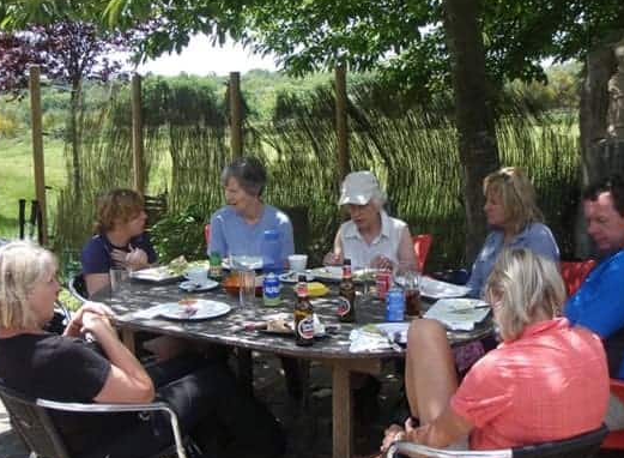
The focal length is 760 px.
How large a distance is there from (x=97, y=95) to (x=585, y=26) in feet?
15.9

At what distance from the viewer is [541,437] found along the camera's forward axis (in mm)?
2079

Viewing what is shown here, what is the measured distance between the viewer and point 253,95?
7.22 meters

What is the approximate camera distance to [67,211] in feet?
25.1

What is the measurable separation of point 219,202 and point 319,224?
100cm

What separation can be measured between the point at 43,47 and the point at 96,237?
776 centimetres

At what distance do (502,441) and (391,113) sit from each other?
16.4 ft

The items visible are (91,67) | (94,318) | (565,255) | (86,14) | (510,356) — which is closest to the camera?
(510,356)

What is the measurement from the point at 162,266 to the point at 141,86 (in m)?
3.56

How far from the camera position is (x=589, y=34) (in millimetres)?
7541

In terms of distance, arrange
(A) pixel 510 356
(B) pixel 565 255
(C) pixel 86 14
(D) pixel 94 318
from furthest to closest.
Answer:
(B) pixel 565 255
(C) pixel 86 14
(D) pixel 94 318
(A) pixel 510 356

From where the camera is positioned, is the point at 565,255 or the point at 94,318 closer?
the point at 94,318

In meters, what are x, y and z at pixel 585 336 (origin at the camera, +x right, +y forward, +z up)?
(0.78, 2.18, -0.31)

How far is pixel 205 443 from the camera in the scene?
3735 millimetres

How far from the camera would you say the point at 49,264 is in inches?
102

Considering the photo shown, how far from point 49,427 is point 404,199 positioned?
490cm

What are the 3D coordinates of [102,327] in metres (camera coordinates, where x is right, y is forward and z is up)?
(-0.75, 2.71, -0.35)

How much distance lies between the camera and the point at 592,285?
9.58 ft

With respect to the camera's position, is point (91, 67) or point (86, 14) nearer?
point (86, 14)

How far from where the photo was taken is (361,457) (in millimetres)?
3408

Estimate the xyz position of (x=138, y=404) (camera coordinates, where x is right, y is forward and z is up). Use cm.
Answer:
(-59, 258, -60)

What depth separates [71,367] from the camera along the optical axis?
8.03 feet

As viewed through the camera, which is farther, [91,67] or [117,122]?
[91,67]
